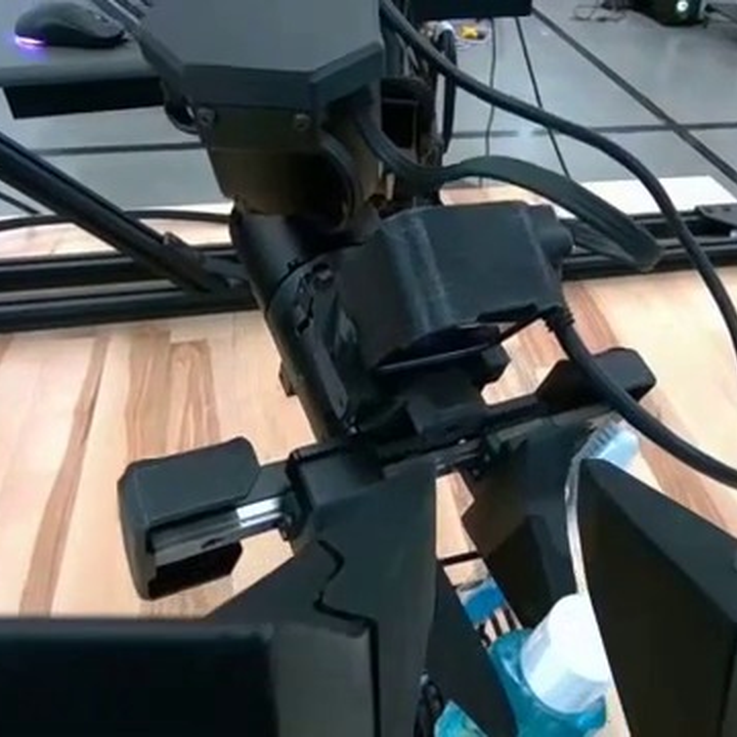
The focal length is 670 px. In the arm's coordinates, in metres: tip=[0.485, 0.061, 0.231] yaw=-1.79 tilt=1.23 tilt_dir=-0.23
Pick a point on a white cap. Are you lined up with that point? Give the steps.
White cap: at (564, 658)
Going straight down, the gripper lands: below the picture
Error right in the picture ≈ 0.028 m
Error up in the picture ≈ 0.021 m
Picture right, in the arm's axes = (cos(yaw), sin(yaw)) = (cos(-1.79), sin(-1.79)) = (-0.217, -0.976)
Picture up, in the arm's axes = (-sin(yaw), cos(yaw)) = (0.976, -0.217)
Move = error right · picture right + error up · picture up = 0.028 · (-0.217, -0.976) + 0.021 · (0.976, -0.217) = (0.014, -0.032) m
Goal = tip + move = (0.485, 0.061) + (0.014, -0.032) = (0.499, 0.029) m
Length of the move = √(0.014² + (-0.032)²) = 0.035 m
Lined up (within 0.02 m)? 0.035 ≥ 0.02, so no
